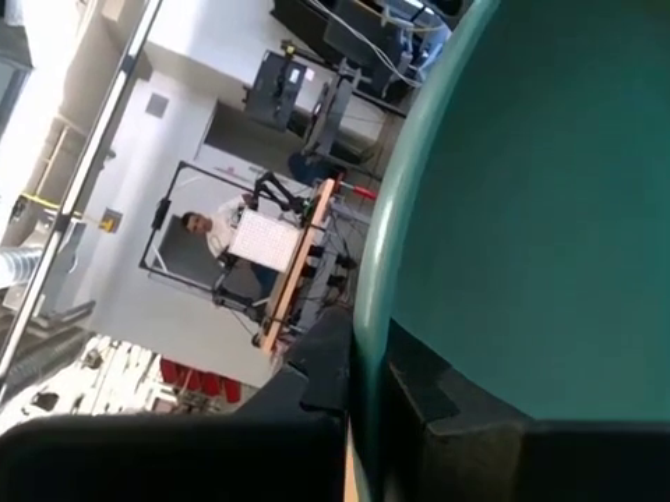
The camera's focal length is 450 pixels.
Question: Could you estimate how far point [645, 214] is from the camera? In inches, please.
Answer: 6 inches

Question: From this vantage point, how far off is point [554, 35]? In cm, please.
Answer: 12 centimetres

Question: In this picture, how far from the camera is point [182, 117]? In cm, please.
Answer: 502 centimetres

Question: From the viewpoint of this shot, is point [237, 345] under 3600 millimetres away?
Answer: no

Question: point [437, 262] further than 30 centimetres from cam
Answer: no

